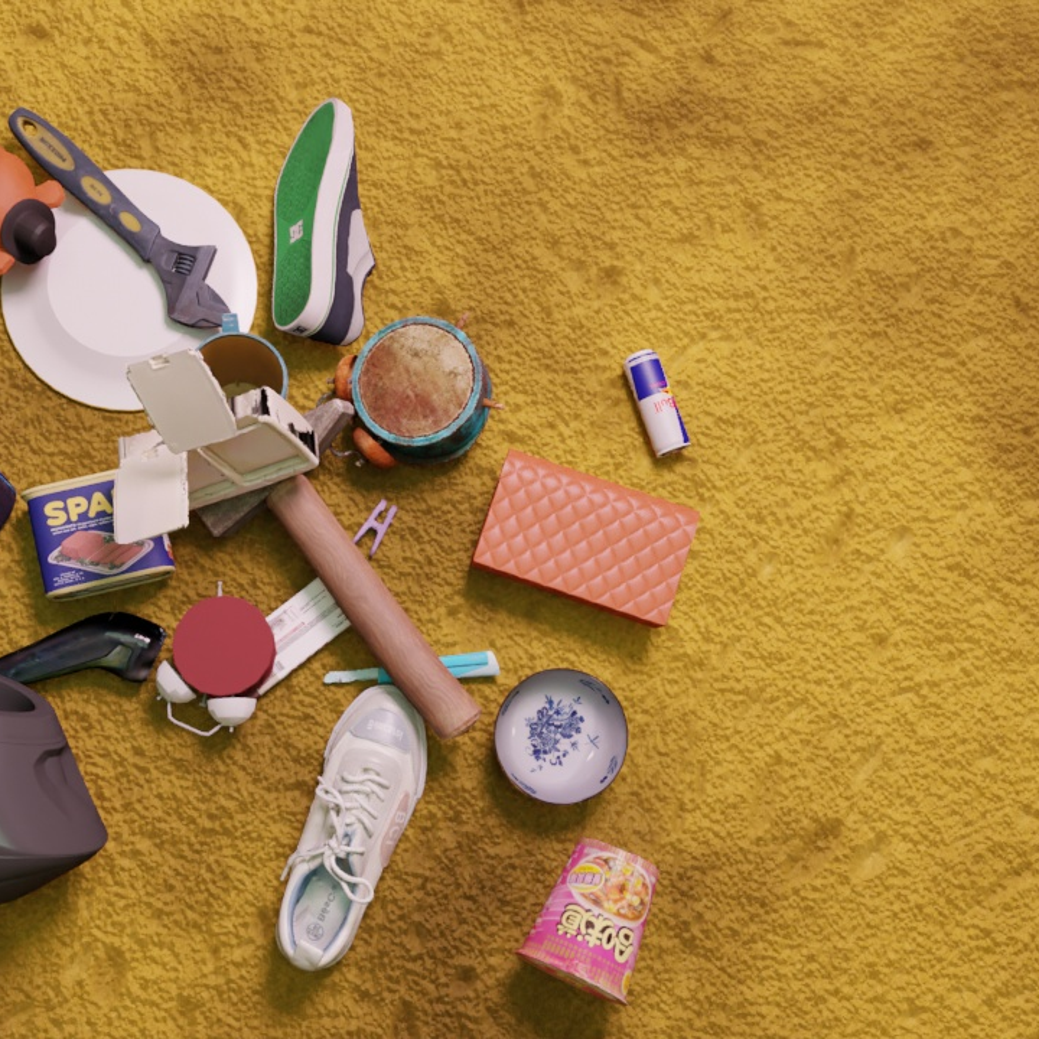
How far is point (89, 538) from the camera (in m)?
1.10
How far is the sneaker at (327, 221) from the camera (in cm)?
118.8
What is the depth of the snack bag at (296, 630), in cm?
114.0
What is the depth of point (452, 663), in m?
1.13
